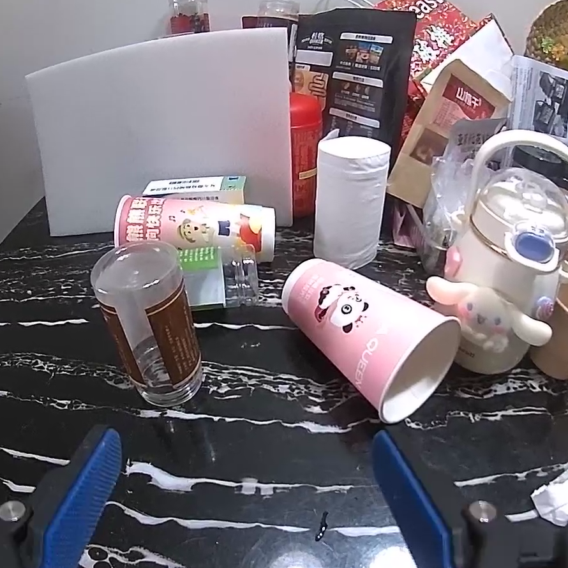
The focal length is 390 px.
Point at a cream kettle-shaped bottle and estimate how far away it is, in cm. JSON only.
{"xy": [505, 272], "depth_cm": 22.9}
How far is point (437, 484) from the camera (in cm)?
8.3
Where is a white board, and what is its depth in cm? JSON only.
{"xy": [189, 104], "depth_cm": 40.1}
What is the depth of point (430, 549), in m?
0.071
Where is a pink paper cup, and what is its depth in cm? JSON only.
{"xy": [395, 346], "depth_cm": 23.6}
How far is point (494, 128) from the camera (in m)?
0.360
